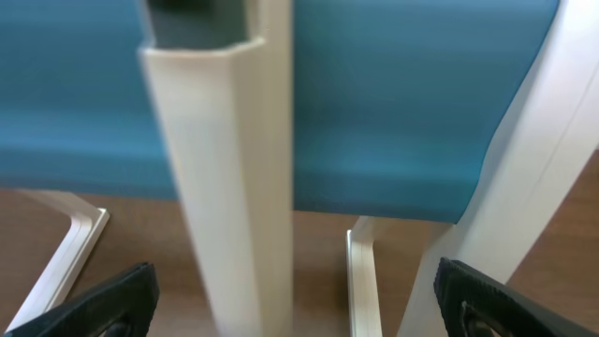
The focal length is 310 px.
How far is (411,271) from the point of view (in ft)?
1.05

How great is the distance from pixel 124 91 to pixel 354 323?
26.1 cm

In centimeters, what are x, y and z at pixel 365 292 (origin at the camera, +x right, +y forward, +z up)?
(6.4, 28.9, -11.5)

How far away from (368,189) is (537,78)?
56 millimetres

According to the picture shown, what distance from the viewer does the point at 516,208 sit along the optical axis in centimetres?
9.7

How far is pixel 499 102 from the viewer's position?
0.09 meters

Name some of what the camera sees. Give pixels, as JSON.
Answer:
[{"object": "pipette", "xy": [229, 168]}]

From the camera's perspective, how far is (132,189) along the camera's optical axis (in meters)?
0.11

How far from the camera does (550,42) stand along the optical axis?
0.254ft

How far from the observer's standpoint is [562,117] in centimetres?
8.3

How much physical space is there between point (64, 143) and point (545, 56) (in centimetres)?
14.7

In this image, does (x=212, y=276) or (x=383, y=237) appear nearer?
(x=212, y=276)

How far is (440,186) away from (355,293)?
216 mm

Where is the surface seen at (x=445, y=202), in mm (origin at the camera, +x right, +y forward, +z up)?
(50, 104, -11)

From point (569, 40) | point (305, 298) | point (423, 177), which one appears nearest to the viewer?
point (569, 40)

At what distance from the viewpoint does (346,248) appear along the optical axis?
0.33 meters

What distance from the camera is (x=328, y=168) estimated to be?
0.10 metres

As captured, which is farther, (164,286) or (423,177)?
(164,286)
